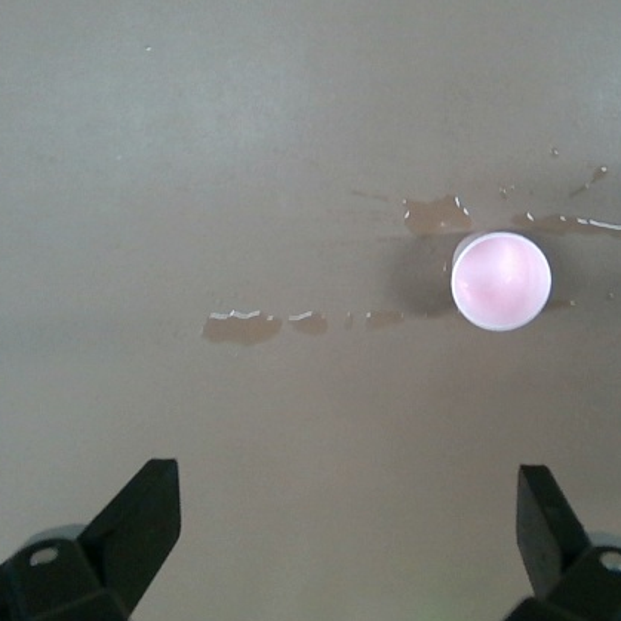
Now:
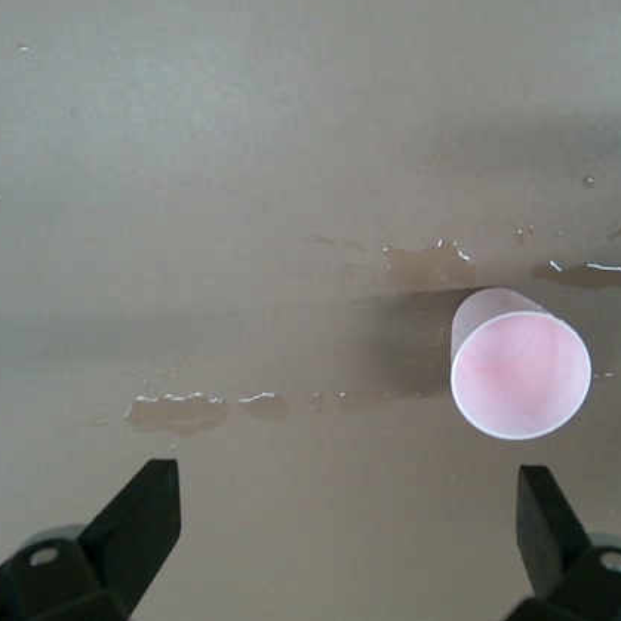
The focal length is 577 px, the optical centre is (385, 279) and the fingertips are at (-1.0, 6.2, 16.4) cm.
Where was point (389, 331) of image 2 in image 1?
[405, 264]
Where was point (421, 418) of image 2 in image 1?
[429, 334]
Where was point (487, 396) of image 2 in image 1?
[479, 306]
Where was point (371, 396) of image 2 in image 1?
[391, 316]
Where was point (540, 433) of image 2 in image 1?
[516, 326]
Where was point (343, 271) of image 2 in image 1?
[372, 218]
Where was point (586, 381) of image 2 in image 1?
[548, 288]
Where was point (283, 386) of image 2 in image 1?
[324, 306]
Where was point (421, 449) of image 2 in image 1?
[429, 360]
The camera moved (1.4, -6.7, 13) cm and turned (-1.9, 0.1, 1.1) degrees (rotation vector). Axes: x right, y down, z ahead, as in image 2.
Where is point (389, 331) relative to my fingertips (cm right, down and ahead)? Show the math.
Match in image 1: (405, 264)
Lens distortion: small
Corrected for the turn = (405, 264) rotated by (1.9, -0.1, -1.1) degrees = (404, 244)
Disparity in y = 244 - 331 = -87 px
Pixels from centre = 244 - 279 = -35 px
Depth = (focal length * move down - pixels from centre * move ahead) / disparity = (577 * (-6.7) - (-35) * 13) / (-87) = (-3865.9 - (-455)) / (-87) = -3410.9 / (-87) = 39.2 cm
Right of the camera = (x - centre x) * depth / focal length = (389 - 385) * 39.2 / 577 = 0.3 cm
Down from the camera = (y - centre y) * depth / focal length = (331 - 279) * 39.2 / 577 = 3.5 cm
From the fingertips = (right, down, depth) - fingertips = (0.3, 3.5, 39.2) - (-1.0, 6.2, 16.4) = (1.3, -2.7, 22.8) cm
Between the fingers? no
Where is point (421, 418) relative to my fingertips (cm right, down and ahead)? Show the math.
Match in image 1: (429, 334)
Lens distortion: small
Corrected for the turn = (429, 334) rotated by (1.9, -0.1, -1.1) degrees = (429, 314)
Disparity in y = 314 - 418 = -104 px
Pixels from centre = 314 - 279 = 35 px
Depth = (focal length * move down - pixels from centre * move ahead) / disparity = (577 * (-6.7) - 35 * 13) / (-104) = (-3865.9 - 455) / (-104) = -4320.9 / (-104) = 41.5 cm
Right of the camera = (x - centre x) * depth / focal length = (421 - 385) * 41.5 / 577 = 2.6 cm
Down from the camera = (y - centre y) * depth / focal length = (418 - 279) * 41.5 / 577 = 10.0 cm
From the fingertips = (right, down, depth) - fingertips = (2.6, 10.0, 41.5) - (-1.0, 6.2, 16.4) = (3.6, 3.8, 25.1) cm
Between the fingers? no
